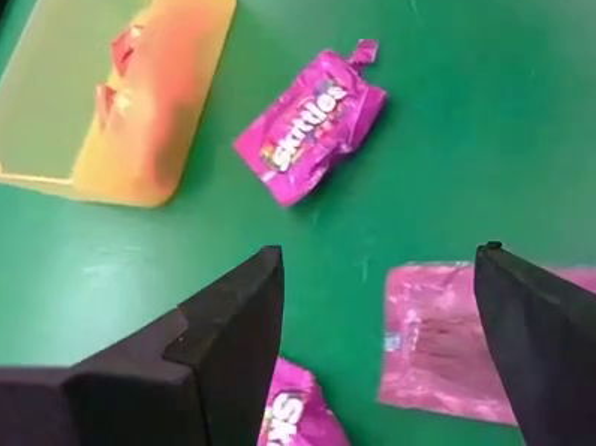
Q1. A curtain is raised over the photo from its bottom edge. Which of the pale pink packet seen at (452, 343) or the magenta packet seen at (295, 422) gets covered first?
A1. the magenta packet

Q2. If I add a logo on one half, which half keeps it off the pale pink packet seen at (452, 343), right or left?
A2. left

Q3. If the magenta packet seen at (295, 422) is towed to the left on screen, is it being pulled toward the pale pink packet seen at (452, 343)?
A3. no

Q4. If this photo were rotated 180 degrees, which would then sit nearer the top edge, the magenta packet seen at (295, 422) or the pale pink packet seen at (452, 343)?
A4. the magenta packet

